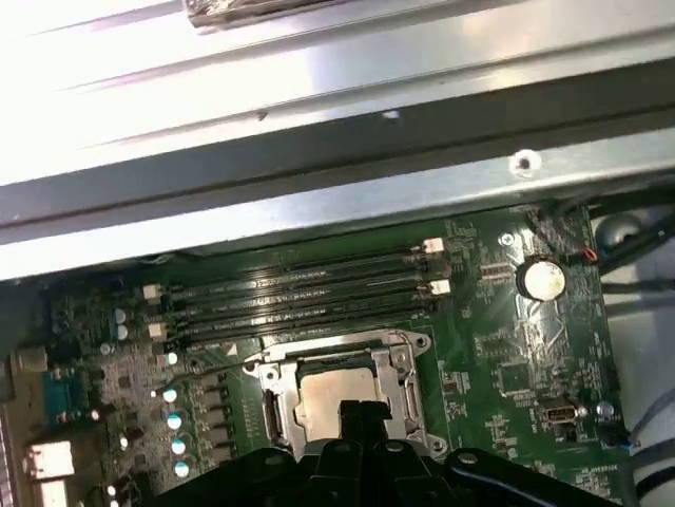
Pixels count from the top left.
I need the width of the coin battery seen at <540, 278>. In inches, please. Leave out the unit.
0.9
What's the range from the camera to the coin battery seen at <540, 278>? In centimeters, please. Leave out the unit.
21.4
